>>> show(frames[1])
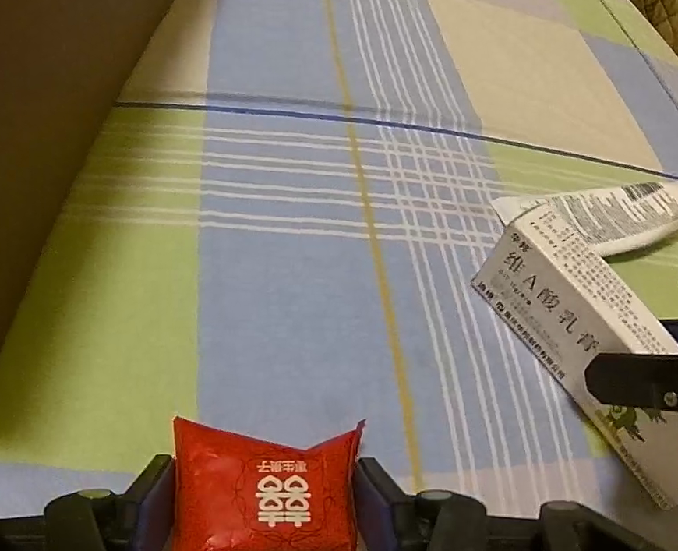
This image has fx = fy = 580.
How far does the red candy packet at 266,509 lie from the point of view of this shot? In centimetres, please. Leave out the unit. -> 13.0
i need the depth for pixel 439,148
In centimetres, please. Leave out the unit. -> 27.4
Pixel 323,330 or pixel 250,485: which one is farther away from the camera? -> pixel 323,330
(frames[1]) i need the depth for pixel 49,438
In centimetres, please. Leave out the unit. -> 15.0
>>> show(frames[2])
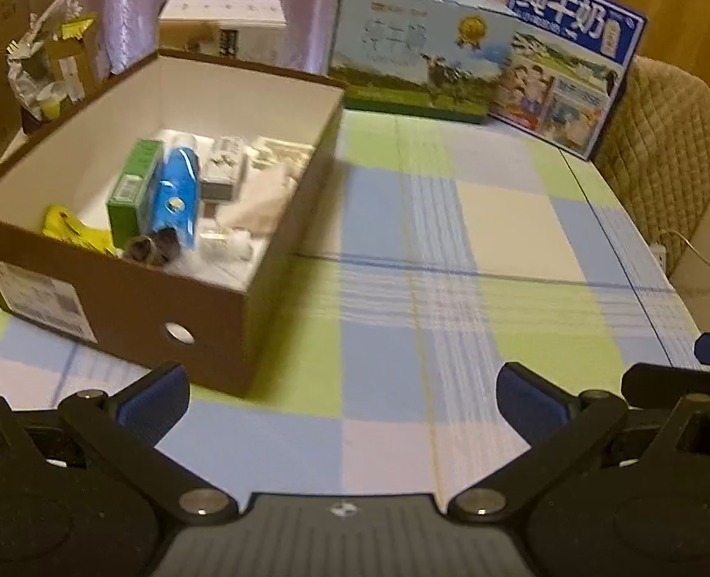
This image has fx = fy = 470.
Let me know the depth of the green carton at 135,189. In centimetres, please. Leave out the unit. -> 37.8
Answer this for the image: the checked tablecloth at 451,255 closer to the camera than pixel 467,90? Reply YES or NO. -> YES
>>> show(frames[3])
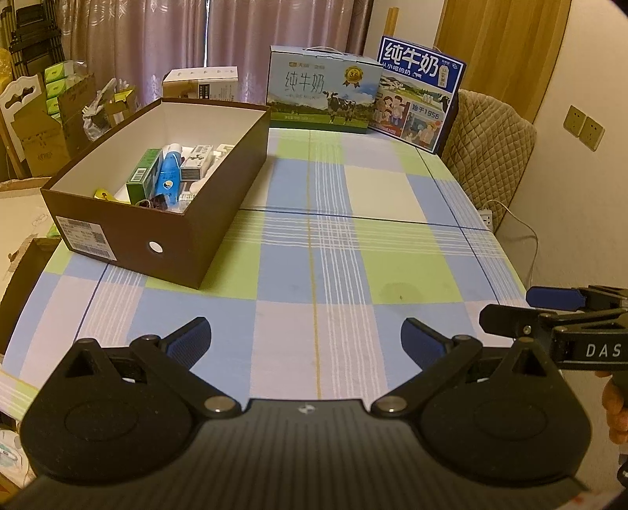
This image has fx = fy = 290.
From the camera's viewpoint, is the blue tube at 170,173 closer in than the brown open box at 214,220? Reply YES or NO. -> NO
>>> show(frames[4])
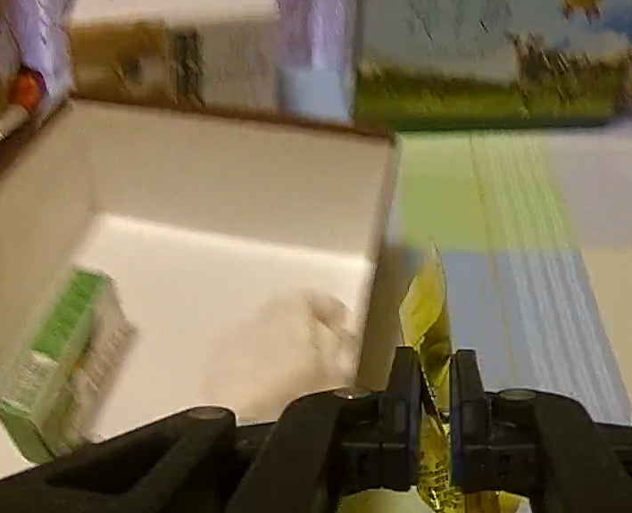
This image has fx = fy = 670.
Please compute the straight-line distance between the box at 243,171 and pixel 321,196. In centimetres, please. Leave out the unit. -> 5.6
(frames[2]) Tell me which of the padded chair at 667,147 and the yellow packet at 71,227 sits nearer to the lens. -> yellow packet
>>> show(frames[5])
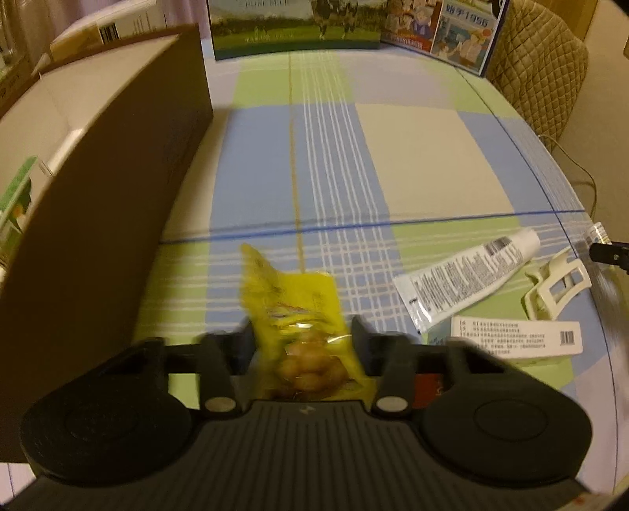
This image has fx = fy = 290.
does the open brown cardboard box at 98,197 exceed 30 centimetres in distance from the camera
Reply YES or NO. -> NO
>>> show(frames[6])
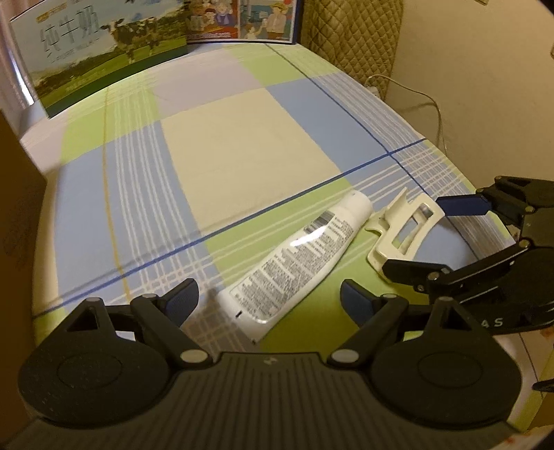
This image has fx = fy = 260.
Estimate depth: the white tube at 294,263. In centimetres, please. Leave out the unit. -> 17.9
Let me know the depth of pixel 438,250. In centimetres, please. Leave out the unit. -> 19.9
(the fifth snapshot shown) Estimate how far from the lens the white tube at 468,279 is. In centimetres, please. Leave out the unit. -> 18.9
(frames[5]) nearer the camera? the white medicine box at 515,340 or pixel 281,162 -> white medicine box at 515,340
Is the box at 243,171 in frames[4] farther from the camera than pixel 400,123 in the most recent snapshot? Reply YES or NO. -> YES
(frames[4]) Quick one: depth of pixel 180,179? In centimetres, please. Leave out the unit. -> 46.7
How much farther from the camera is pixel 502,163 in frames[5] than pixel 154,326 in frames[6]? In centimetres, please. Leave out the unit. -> 19.8
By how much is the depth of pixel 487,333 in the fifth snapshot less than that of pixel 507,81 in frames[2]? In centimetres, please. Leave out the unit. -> 55.1
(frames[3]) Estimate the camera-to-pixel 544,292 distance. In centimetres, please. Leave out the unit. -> 18.0
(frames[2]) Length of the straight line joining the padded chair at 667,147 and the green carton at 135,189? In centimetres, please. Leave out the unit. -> 94.8
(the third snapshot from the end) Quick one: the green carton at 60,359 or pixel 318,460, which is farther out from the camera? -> green carton at 60,359
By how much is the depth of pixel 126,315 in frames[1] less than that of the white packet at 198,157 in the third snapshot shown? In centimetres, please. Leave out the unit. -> 27.9
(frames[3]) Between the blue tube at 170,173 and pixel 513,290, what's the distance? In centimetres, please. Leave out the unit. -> 61.1
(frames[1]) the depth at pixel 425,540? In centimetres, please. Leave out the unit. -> 9.6
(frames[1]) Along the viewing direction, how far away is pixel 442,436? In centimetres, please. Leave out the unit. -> 18.5
